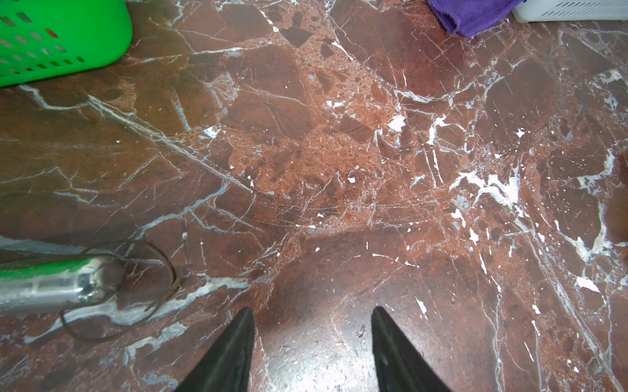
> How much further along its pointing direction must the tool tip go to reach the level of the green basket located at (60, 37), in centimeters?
About 10.2 centimeters, forward only.
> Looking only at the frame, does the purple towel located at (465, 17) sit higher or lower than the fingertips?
The purple towel located at (465, 17) is higher in the frame.
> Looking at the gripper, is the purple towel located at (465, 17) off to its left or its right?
Should be right.
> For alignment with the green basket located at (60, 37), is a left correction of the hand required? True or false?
True.
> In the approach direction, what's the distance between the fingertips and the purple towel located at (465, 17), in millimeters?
Around 260 millimeters forward.
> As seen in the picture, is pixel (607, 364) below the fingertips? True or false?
True.
